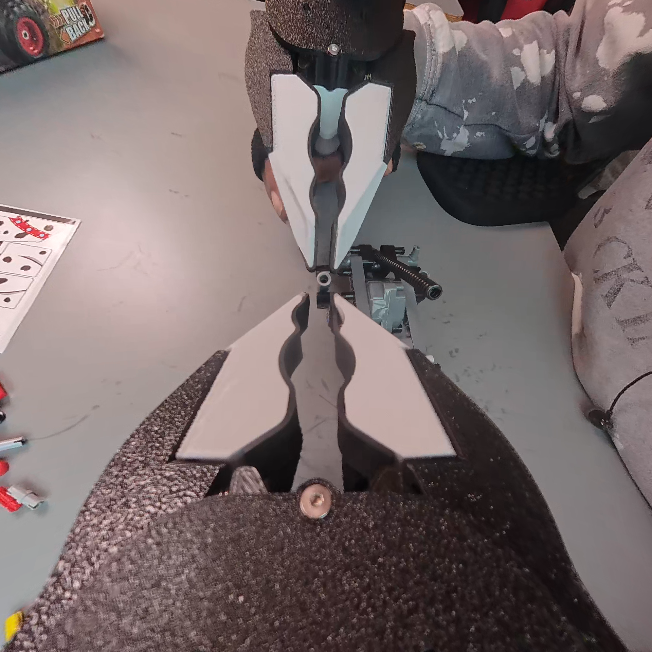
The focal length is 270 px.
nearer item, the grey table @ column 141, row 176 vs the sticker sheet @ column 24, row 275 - The sticker sheet
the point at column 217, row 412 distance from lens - 2.9 inches
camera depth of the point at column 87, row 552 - 1.9 inches
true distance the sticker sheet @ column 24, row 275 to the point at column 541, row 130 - 18.2 inches
